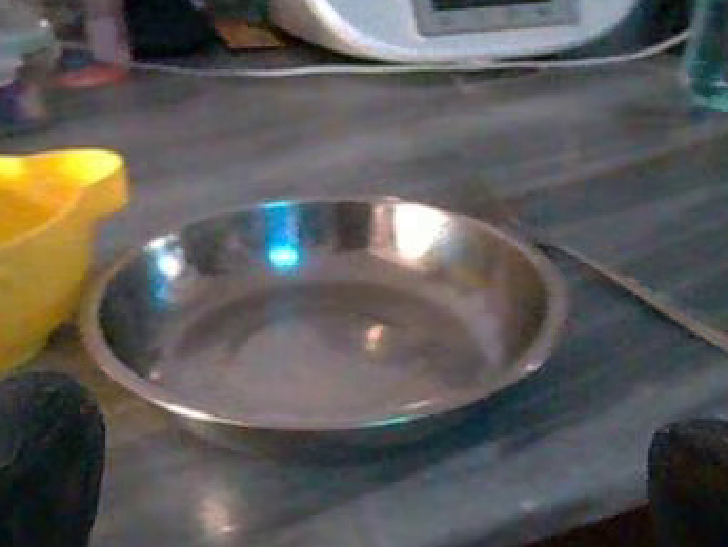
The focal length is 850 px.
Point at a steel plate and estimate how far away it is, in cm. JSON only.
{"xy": [327, 316], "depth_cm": 32.1}
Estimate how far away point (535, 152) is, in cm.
47.5
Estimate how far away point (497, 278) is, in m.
0.31
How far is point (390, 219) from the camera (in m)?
0.34
